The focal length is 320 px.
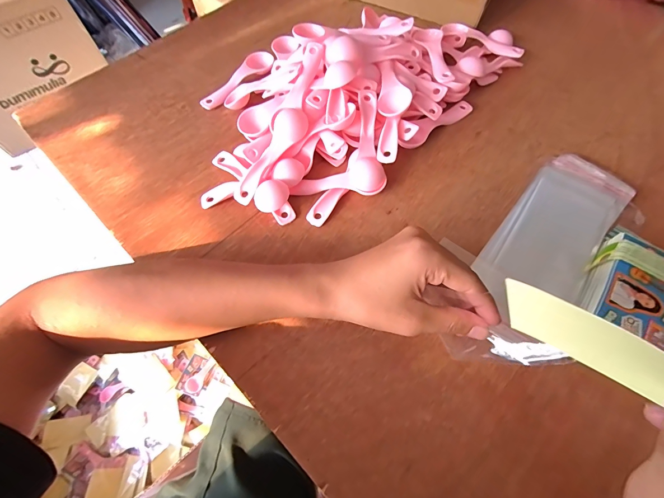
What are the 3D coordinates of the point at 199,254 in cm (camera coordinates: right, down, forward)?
(-13.5, 0.6, 33.1)

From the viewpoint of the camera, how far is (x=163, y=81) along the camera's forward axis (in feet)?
1.45

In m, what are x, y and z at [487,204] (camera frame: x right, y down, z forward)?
(0.168, -0.048, 0.351)

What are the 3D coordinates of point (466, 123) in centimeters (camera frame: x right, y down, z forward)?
(16.7, -15.7, 40.5)

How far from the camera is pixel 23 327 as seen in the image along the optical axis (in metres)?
0.24

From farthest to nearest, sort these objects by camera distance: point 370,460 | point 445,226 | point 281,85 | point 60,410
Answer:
point 60,410 > point 281,85 > point 445,226 > point 370,460

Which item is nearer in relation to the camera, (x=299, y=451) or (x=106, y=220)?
(x=299, y=451)

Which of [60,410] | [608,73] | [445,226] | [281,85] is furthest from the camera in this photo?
[60,410]

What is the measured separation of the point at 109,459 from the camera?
0.82 meters

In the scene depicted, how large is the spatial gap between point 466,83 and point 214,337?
1.275 feet

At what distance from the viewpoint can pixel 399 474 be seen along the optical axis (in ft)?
0.81

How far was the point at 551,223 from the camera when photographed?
0.33 metres

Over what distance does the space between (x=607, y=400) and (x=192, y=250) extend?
1.294 ft

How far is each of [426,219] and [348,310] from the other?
0.511 ft

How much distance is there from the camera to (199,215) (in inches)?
13.84

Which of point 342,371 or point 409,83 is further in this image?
point 409,83

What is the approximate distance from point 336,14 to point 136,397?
97.5 cm

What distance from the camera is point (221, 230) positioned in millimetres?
341

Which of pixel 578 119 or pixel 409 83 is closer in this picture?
pixel 409 83

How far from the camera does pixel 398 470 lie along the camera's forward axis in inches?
9.77

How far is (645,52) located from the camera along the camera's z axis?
0.47 m

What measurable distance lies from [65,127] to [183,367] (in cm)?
64.4

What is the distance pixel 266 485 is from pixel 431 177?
1.348 ft
